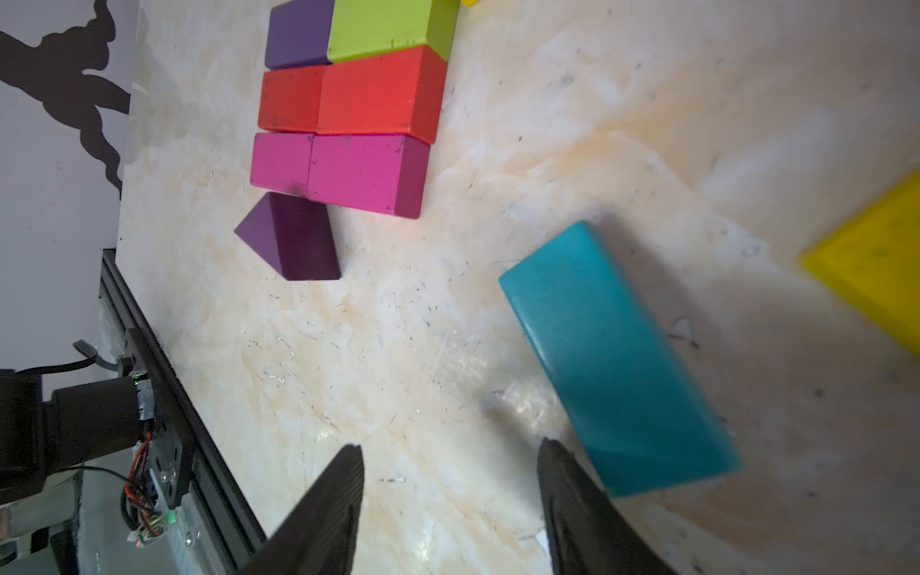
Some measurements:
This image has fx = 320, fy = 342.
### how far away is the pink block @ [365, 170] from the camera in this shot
Approx. 13 centimeters.

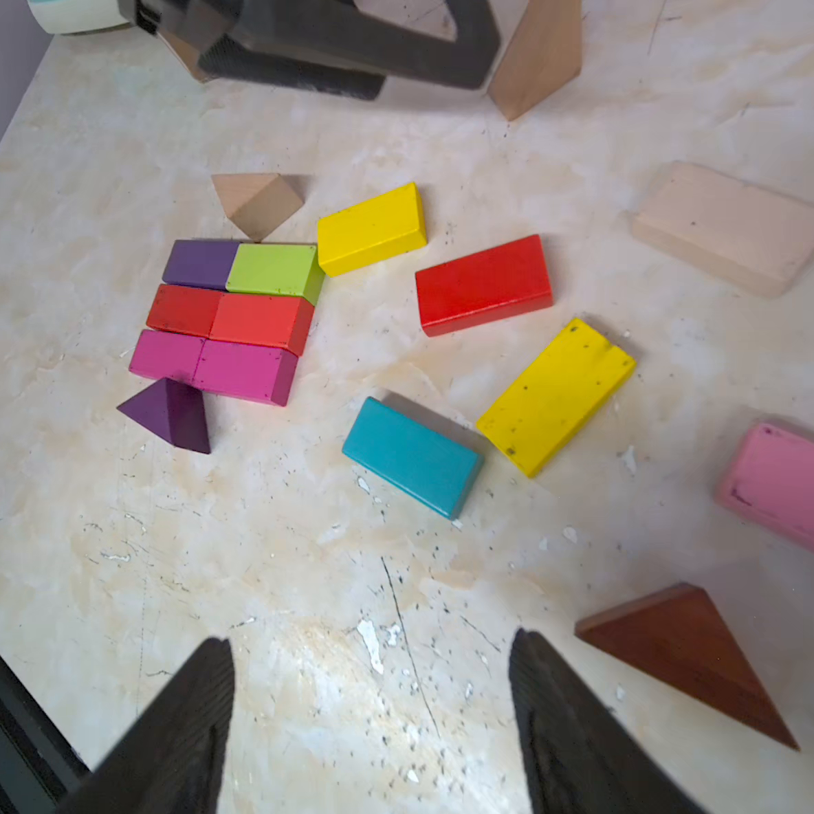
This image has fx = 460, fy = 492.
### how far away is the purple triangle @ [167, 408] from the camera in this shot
Approx. 26 centimeters.

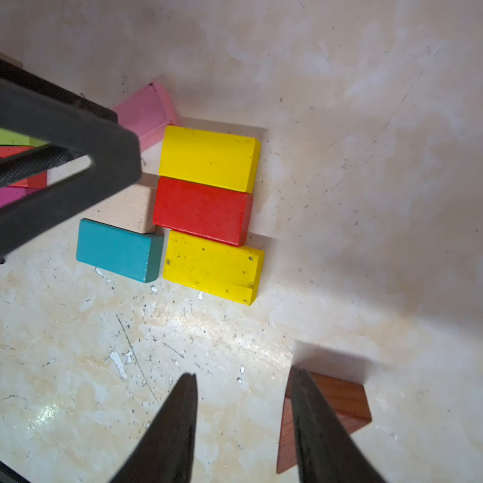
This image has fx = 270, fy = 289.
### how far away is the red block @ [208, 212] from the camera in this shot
Approx. 17 centimeters.

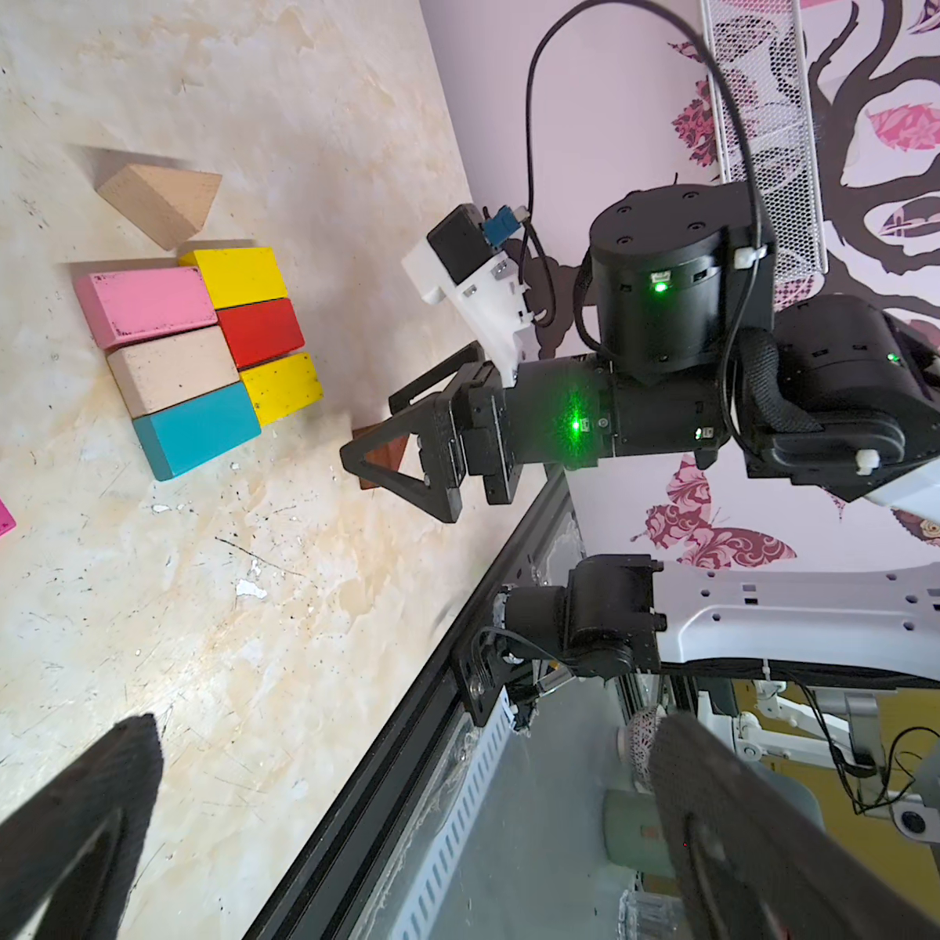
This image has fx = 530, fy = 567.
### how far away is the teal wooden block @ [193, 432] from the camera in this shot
Approx. 26 centimeters.

